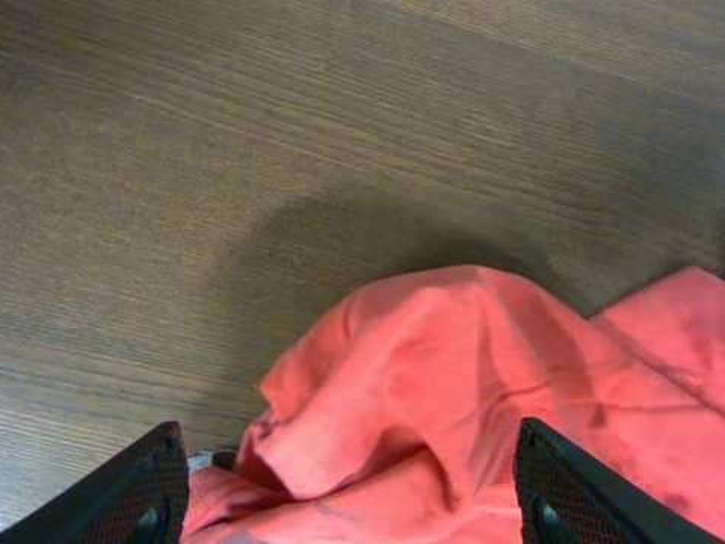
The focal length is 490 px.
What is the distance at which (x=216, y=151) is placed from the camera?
0.278 metres

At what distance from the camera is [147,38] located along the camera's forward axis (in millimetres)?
279

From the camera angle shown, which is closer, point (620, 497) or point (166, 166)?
point (620, 497)

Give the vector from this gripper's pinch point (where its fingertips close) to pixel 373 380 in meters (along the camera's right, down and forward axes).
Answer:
(0.007, 0.016, 0.133)

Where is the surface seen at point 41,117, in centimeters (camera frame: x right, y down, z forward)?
(-17.8, -8.6, 26.7)

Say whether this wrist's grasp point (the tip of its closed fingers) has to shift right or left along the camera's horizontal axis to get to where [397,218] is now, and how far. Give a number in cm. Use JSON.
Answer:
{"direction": "right", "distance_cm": 2.3}

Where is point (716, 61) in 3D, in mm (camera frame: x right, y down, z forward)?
(233, -139, 323)

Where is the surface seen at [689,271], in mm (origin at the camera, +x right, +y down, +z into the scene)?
(198, 0, 297)

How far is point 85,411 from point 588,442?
0.900ft

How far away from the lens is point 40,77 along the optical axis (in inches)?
10.61

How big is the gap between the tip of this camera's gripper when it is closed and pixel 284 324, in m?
0.182

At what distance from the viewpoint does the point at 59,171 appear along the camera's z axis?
26.6 centimetres

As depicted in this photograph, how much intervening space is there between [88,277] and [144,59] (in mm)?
128

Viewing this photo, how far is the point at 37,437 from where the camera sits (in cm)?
25.1

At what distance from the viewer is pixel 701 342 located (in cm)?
28.2

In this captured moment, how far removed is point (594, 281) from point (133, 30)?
30.8cm

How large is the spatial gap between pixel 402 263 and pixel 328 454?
4.42 inches

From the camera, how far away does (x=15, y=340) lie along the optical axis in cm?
25.4

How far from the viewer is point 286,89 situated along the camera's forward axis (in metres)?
0.286

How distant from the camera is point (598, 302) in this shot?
29.6 centimetres

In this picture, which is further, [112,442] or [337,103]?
[337,103]

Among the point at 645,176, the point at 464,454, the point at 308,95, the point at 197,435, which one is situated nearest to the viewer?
the point at 464,454

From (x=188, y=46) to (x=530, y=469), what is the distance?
28.7 centimetres

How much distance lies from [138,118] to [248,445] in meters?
0.189

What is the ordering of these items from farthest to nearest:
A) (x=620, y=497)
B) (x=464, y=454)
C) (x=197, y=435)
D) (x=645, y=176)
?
(x=645, y=176) > (x=197, y=435) > (x=464, y=454) > (x=620, y=497)

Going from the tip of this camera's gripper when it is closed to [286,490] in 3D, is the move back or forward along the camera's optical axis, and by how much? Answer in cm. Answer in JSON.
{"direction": "forward", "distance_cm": 14.0}
